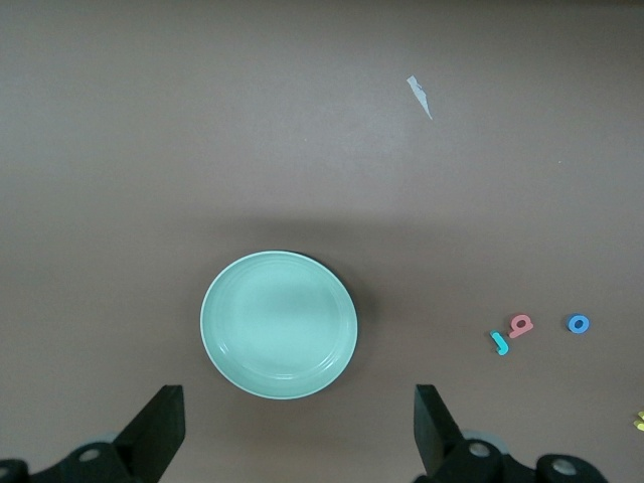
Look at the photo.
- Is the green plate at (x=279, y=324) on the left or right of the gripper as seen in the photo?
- Left.
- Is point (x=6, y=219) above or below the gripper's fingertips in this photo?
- Above.
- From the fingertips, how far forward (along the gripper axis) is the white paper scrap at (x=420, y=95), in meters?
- Approximately 0.312 m.
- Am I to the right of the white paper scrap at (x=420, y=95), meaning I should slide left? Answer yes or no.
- No.
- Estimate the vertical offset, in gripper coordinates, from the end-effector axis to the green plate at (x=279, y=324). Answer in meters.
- 0.070 m down.
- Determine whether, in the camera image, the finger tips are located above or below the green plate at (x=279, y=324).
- Below.
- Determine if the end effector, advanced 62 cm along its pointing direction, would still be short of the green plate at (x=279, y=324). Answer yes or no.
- No.
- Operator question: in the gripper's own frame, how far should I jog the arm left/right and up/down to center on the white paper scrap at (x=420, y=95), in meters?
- 0.121 m right, 0.213 m up.
